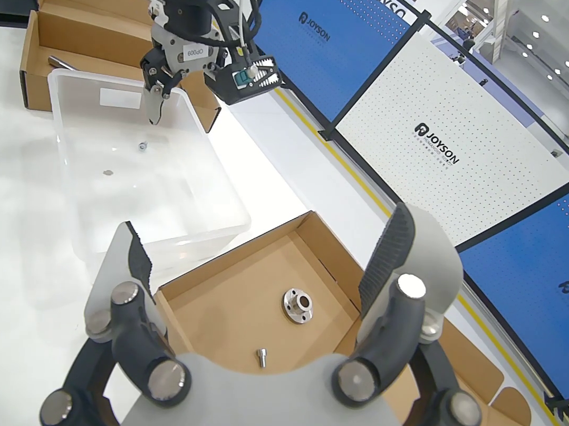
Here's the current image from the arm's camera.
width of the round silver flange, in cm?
4.6
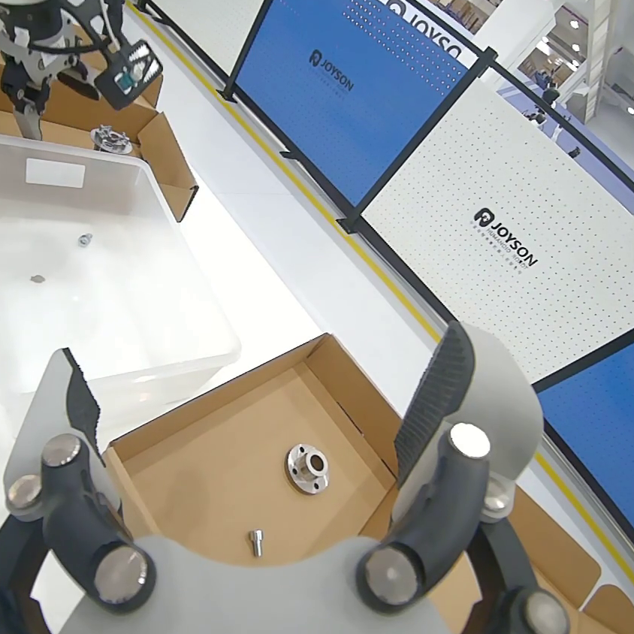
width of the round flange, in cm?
4.5
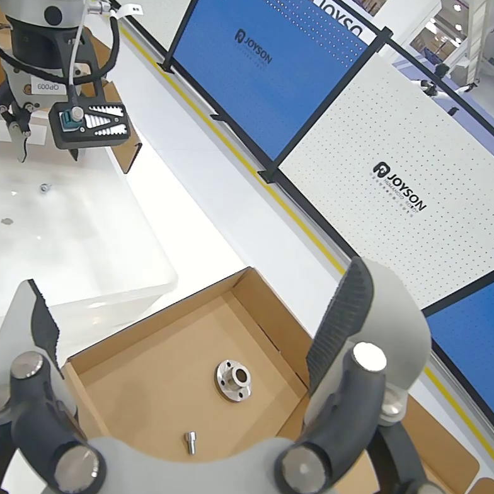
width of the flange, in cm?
4.5
